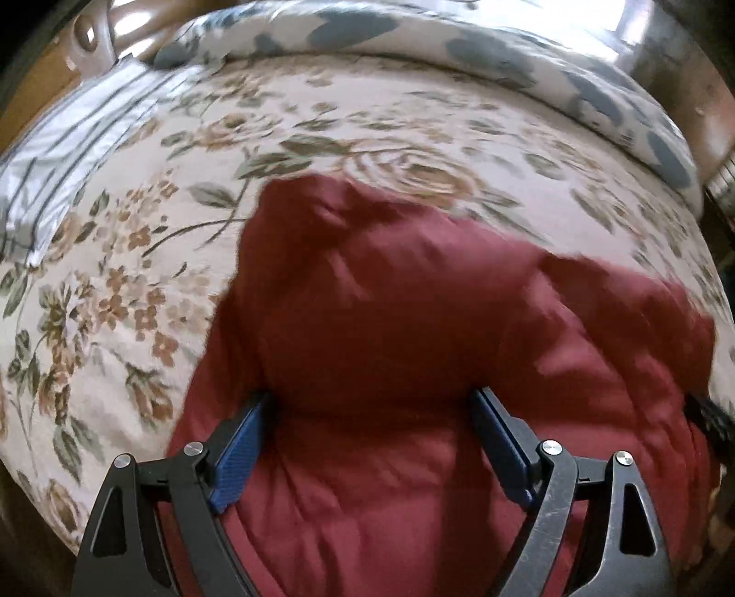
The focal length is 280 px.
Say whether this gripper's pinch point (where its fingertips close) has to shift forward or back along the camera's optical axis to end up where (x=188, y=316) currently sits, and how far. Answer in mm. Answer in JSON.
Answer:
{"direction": "forward", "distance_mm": 71}

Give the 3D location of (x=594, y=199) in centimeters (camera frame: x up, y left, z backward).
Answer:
(18.1, -38.1, -33.0)

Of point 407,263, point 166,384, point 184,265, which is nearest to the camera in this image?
point 407,263

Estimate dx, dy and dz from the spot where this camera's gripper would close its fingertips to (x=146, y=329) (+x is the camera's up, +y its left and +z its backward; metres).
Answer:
(0.017, 0.190, -0.062)

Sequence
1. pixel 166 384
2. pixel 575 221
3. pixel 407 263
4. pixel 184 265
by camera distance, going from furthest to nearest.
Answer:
pixel 575 221
pixel 184 265
pixel 166 384
pixel 407 263

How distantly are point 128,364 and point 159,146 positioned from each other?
0.373 meters

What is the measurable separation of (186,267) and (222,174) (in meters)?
0.134

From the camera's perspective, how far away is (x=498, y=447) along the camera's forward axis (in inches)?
3.34

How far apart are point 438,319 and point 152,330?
0.744ft

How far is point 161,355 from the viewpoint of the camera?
18.4cm

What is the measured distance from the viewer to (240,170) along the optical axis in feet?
0.928

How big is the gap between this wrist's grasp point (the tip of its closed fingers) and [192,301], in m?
0.170

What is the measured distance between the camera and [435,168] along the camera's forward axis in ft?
0.998

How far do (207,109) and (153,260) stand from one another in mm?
362

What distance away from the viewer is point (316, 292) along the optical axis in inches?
4.23

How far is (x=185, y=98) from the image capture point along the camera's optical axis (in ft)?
1.324

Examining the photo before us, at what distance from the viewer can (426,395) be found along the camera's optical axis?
115 millimetres

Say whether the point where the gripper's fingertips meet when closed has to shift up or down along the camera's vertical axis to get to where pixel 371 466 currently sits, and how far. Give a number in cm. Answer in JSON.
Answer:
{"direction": "down", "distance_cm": 2.9}

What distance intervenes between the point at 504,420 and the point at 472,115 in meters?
0.511

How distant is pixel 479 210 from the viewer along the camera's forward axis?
0.278 meters

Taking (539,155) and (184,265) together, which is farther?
(539,155)

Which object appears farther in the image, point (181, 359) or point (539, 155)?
point (539, 155)

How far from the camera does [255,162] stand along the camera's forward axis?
290 millimetres

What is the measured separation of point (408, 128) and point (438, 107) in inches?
4.90

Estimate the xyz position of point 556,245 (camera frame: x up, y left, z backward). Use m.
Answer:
(0.073, -0.222, -0.269)

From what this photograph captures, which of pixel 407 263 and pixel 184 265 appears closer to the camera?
pixel 407 263

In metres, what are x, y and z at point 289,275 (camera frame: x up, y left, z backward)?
(0.014, 0.031, -0.112)
